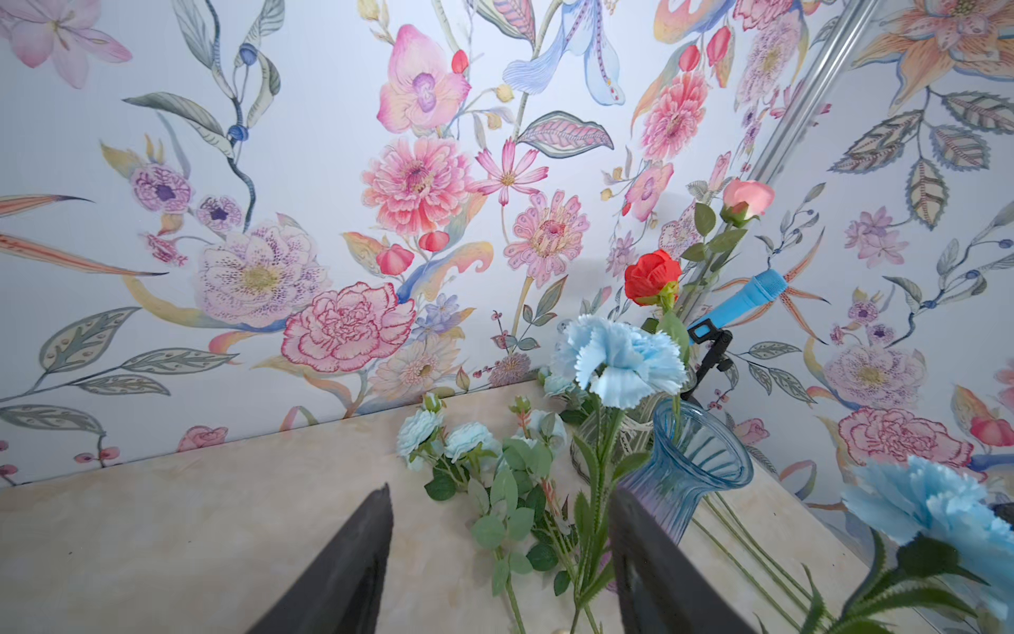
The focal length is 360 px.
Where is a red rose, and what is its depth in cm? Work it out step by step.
Pixel: (653, 276)
Endpoints: (625, 282), (681, 273)
Apparent size = √((681 − 625)² + (282 − 273)²) = 57 px
Physical size ≈ 7.2 cm
Distance = focal length × physical size ÷ apparent size = 360 × 7.2 ÷ 57 = 45.5 cm
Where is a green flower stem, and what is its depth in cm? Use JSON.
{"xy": [762, 595], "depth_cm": 48.3}
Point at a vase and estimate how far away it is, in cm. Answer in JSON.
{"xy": [677, 481], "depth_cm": 35.0}
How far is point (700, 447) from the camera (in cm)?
38.3
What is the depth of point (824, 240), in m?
0.662
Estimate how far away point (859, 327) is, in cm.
62.9
